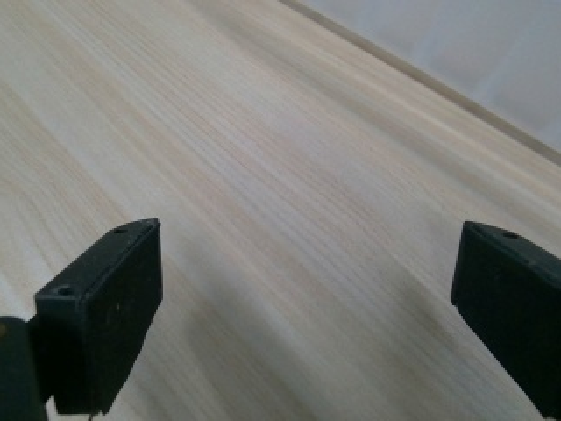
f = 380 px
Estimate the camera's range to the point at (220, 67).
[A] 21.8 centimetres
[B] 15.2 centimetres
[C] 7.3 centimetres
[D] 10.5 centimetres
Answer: [B] 15.2 centimetres
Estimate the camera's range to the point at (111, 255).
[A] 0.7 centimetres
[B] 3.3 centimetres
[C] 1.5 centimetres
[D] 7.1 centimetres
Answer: [D] 7.1 centimetres
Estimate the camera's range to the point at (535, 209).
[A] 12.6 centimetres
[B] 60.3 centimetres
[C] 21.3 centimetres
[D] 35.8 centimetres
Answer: [A] 12.6 centimetres
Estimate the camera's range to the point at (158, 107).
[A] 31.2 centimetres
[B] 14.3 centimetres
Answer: [B] 14.3 centimetres
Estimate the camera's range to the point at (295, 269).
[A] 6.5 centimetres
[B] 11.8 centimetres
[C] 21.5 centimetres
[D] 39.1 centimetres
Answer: [B] 11.8 centimetres
